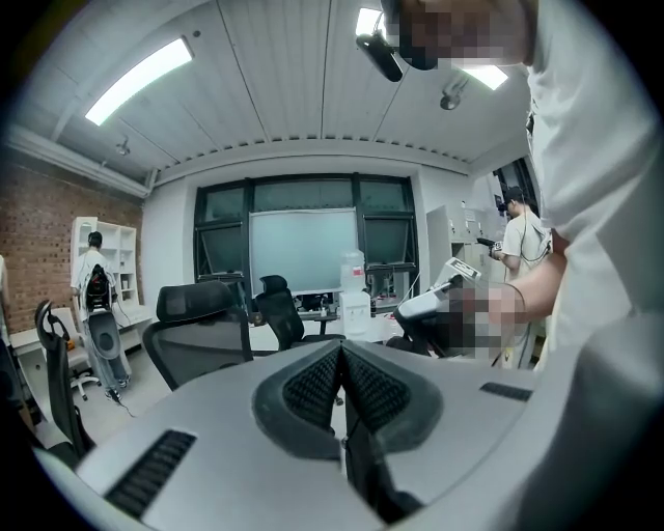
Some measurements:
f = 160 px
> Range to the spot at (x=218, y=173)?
1.85m
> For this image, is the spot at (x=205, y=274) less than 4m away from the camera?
Yes
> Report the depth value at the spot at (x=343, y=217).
2.33m
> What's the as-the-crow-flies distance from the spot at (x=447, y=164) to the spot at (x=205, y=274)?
4.48m
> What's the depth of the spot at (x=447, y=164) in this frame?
2.06m
